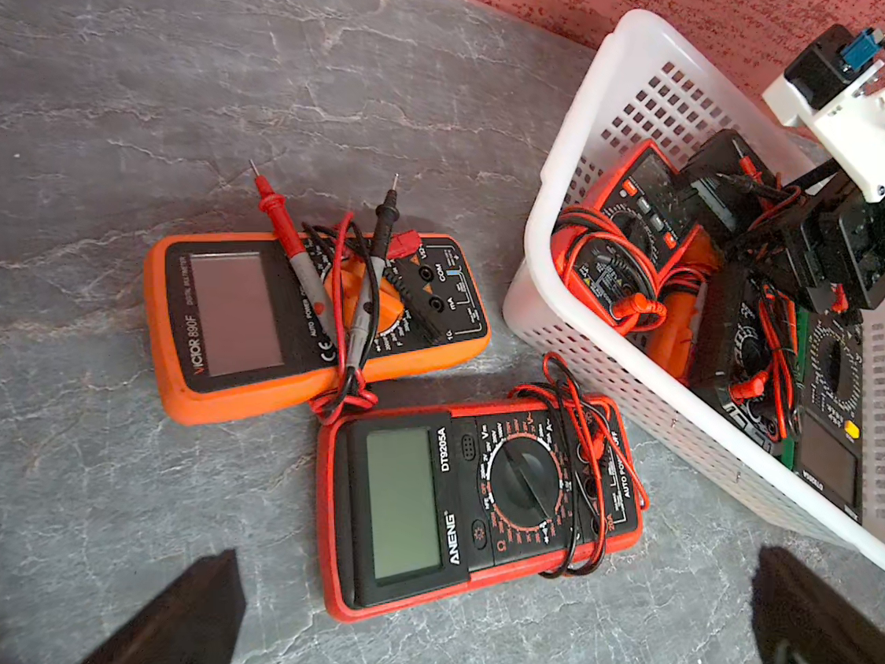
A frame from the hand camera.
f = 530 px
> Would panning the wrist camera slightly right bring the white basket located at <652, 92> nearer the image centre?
yes
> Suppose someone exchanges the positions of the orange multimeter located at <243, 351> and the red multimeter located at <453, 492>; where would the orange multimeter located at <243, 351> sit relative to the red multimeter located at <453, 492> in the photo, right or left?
right
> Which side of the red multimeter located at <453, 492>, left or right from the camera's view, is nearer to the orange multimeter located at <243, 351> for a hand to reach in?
left
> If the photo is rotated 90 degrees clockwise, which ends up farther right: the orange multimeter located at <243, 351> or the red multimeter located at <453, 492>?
the orange multimeter
